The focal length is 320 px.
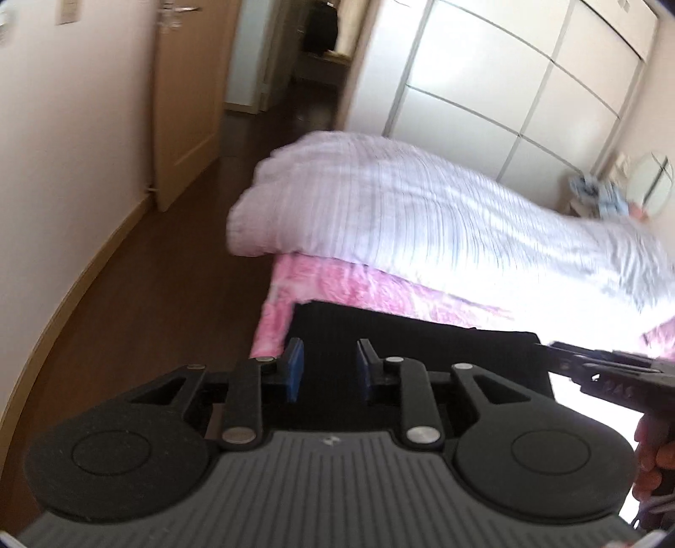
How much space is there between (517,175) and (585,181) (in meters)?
0.536

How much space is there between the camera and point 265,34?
2.147m

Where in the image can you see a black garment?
(422, 346)

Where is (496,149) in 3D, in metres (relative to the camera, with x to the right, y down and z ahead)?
(1.111, -0.828, 1.826)

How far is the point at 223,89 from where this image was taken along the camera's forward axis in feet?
5.204

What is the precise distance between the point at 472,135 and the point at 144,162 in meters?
1.908

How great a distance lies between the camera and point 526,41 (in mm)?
1314

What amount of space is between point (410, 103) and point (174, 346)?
1.781m

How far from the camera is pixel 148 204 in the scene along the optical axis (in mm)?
1344

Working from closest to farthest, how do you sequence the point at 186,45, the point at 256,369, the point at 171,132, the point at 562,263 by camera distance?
1. the point at 256,369
2. the point at 562,263
3. the point at 186,45
4. the point at 171,132

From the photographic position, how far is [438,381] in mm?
92

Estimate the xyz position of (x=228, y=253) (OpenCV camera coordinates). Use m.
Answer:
(-0.448, -0.080, 1.313)

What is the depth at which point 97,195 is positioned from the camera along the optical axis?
37.46 inches

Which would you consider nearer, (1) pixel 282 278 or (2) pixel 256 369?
(2) pixel 256 369

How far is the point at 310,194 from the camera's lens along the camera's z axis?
638mm

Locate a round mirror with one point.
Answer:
[650, 186]

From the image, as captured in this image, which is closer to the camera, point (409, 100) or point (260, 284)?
point (260, 284)

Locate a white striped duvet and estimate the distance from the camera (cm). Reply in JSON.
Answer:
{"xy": [422, 211], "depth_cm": 67.6}

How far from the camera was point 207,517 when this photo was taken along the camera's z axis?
0.123 ft

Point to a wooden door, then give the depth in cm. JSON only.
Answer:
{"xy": [186, 106], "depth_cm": 127.6}

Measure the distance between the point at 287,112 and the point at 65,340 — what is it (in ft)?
8.809

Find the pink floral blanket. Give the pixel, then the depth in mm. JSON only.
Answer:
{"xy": [363, 291], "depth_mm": 624}
